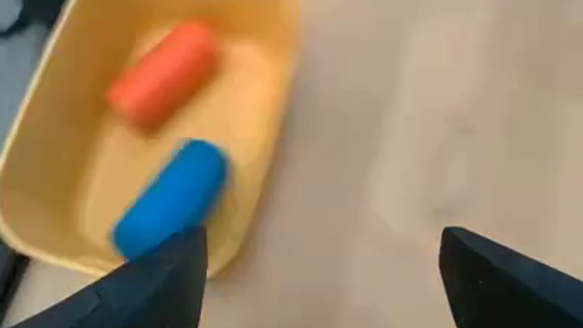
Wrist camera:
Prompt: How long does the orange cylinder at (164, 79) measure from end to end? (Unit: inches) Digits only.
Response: 2.4

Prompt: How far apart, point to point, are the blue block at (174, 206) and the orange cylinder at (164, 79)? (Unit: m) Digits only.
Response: 0.071

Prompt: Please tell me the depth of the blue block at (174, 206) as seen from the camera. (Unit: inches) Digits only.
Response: 7.8

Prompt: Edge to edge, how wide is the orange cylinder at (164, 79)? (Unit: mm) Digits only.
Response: 29

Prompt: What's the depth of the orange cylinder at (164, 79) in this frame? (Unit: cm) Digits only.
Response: 23.4

